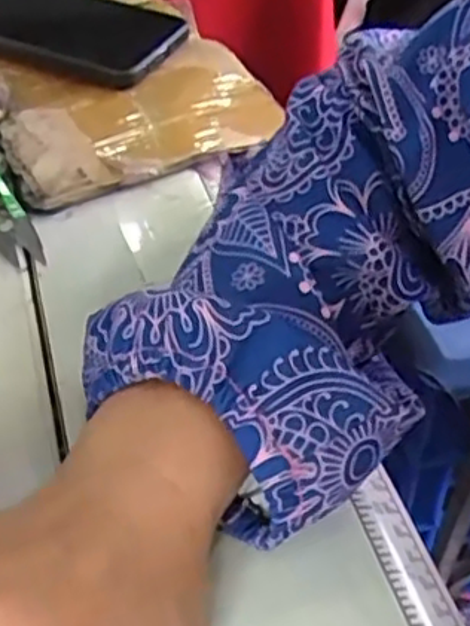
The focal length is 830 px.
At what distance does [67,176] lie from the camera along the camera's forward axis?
1.351ft

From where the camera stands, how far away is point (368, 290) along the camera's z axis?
0.311 meters

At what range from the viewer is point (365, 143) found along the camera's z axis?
0.326 metres

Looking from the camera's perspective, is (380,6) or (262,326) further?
(380,6)

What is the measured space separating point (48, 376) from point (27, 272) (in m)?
0.062

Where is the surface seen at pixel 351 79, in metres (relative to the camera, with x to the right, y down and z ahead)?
(0.047, -0.095, 0.341)

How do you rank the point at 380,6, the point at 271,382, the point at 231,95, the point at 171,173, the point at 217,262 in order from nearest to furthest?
the point at 271,382 → the point at 217,262 → the point at 171,173 → the point at 231,95 → the point at 380,6

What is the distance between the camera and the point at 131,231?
39.9cm

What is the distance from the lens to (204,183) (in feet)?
1.424

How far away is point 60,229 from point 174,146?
0.080m

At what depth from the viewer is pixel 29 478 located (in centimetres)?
30.3

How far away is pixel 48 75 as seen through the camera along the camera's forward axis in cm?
49.3

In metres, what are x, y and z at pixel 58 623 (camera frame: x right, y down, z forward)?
(-0.041, 0.073, 0.193)

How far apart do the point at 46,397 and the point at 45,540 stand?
0.374ft

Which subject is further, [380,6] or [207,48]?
[380,6]

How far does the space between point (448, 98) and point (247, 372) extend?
0.418ft

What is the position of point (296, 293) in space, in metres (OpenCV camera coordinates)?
(0.021, -0.007, 0.286)

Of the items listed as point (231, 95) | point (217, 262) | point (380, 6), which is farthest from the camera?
point (380, 6)

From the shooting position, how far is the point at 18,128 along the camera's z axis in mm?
448

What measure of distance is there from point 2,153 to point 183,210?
0.112m

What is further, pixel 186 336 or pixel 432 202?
pixel 432 202

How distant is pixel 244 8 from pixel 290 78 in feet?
0.291

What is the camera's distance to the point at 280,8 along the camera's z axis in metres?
0.801
